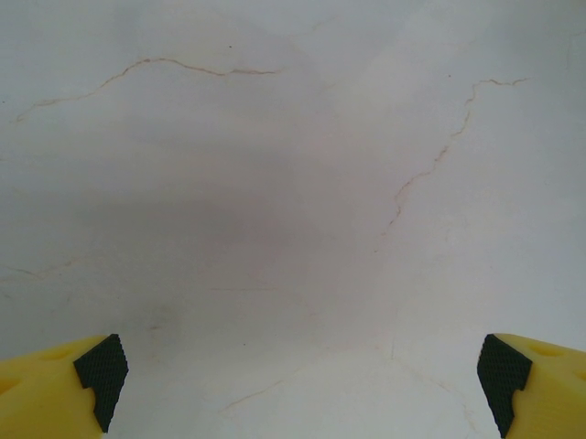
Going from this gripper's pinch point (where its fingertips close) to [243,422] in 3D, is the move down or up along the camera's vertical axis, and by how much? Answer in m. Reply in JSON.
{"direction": "down", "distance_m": 0.050}

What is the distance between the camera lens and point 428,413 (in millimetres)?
181

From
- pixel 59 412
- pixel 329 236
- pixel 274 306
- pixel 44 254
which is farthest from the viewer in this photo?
pixel 329 236

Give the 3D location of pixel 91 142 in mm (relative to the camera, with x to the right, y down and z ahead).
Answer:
(-89, -34, 157)

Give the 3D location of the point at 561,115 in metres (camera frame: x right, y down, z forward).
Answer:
(0.230, -0.089, 0.306)

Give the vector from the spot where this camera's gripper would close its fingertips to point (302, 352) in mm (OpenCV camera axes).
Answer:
(3, 27, 73)

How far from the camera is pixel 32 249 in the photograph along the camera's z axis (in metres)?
0.138

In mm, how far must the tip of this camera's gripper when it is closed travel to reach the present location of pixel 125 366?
49

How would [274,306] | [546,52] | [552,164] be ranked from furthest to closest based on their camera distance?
[546,52] → [552,164] → [274,306]

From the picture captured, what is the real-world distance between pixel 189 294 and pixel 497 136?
0.244 metres

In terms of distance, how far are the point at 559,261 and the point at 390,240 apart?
14.4 cm

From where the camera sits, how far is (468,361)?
0.653ft

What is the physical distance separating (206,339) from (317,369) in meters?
0.053

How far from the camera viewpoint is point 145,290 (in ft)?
0.489

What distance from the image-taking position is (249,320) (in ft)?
0.529

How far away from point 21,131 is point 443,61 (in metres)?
0.266

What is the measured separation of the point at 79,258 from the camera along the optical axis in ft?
0.470

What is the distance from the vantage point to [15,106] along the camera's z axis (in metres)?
0.150

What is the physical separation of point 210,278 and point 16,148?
9.5cm

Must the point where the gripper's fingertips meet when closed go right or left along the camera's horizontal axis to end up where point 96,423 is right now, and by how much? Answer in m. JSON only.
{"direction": "left", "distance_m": 0.048}

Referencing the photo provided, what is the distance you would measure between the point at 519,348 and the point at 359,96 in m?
0.180

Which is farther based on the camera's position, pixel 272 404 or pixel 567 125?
pixel 567 125

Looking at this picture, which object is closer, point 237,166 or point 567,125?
point 237,166

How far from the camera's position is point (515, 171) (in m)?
0.262

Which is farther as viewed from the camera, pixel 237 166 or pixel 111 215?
pixel 237 166

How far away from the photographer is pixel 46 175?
147 mm

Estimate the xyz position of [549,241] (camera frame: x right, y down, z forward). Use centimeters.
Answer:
(18.3, 1.6, 25.4)
